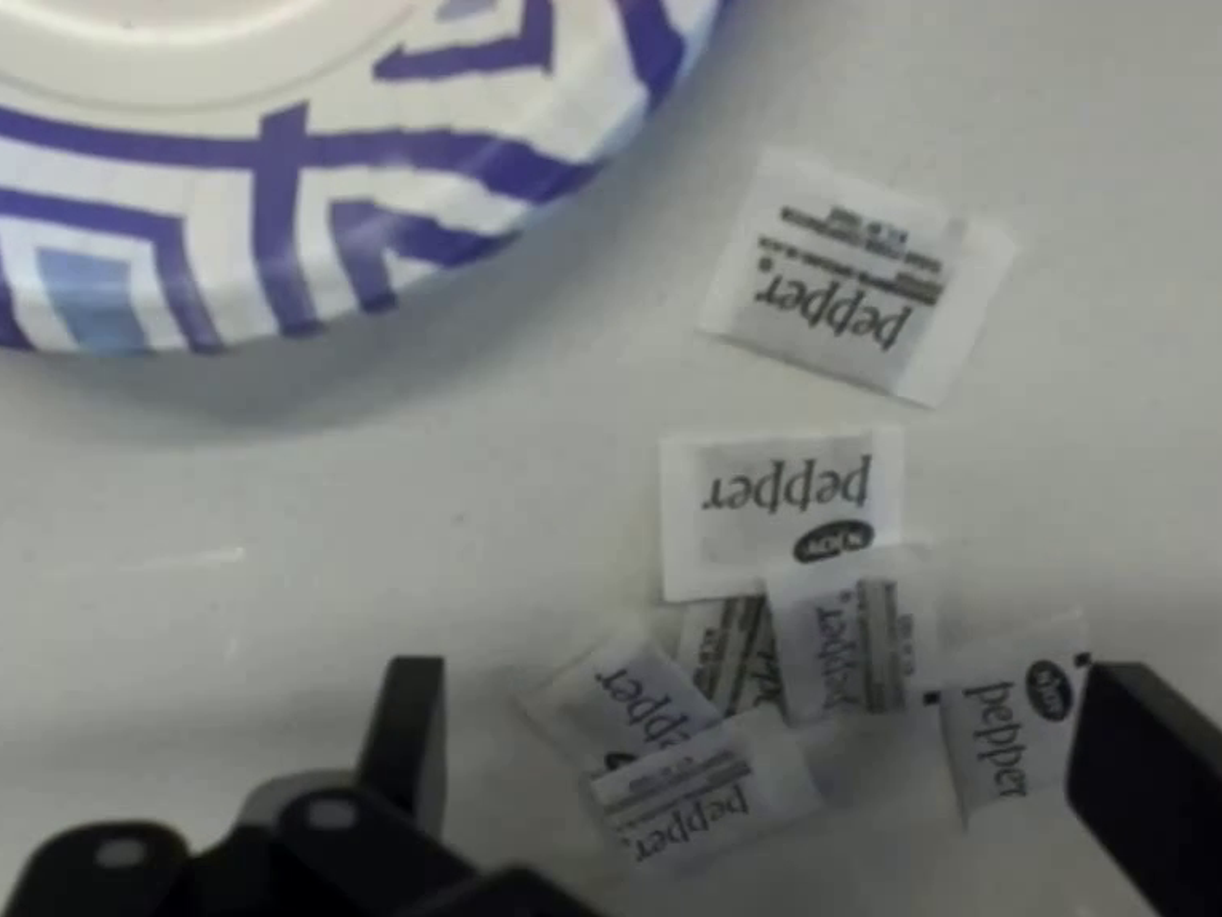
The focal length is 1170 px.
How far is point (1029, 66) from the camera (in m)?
0.152
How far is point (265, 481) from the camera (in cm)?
17.5
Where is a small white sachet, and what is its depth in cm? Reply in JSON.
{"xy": [856, 277], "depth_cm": 16.3}
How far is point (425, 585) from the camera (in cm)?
18.3
